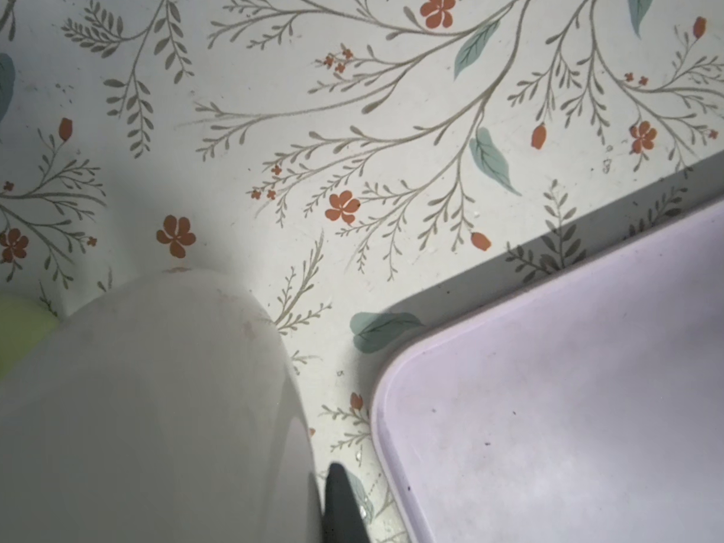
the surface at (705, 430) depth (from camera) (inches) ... 8.3
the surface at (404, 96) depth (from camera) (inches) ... 7.0
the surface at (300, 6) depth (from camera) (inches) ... 6.6
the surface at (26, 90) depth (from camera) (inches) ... 5.9
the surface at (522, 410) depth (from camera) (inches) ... 7.7
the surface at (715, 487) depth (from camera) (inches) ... 8.5
